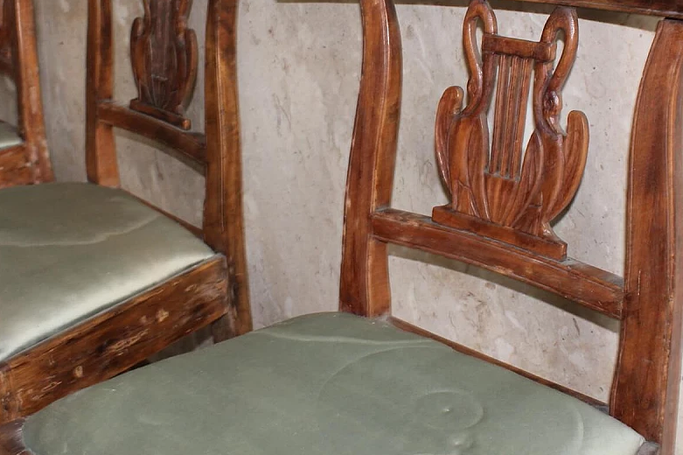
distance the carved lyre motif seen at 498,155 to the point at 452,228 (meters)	0.075
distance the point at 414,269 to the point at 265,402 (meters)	0.377
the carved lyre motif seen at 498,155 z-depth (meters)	0.974
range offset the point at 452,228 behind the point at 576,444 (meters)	0.143
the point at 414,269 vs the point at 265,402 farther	point at 414,269
